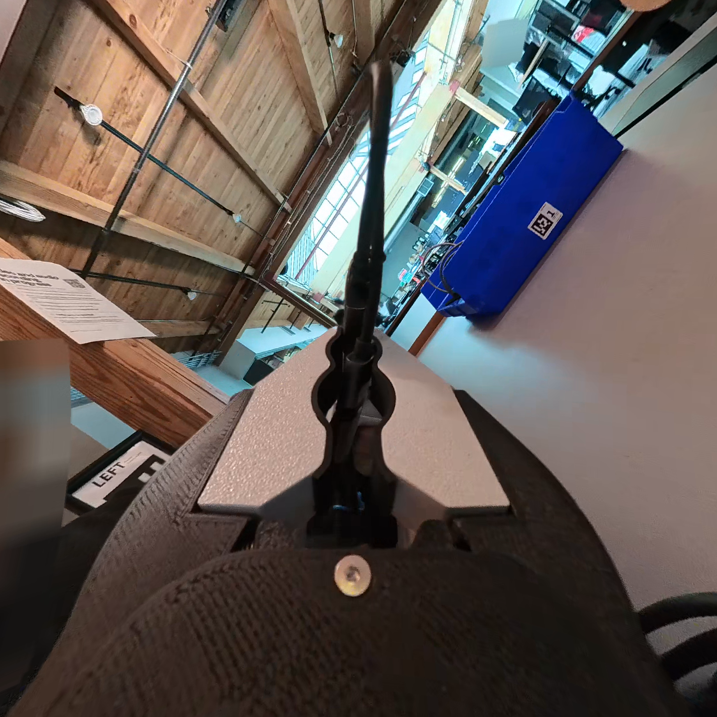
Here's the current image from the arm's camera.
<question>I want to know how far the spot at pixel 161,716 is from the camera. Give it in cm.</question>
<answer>Approximately 3.7cm.</answer>
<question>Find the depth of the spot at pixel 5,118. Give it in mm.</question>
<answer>About 1875mm from the camera.</answer>
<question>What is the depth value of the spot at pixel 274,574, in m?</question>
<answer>0.050m from the camera.</answer>
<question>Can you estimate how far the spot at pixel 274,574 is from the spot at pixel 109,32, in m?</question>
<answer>My estimate is 3.431m.</answer>
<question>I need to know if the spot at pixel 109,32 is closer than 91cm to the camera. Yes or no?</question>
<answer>no</answer>
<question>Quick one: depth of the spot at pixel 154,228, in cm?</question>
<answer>Somewhere near 308.0cm.</answer>
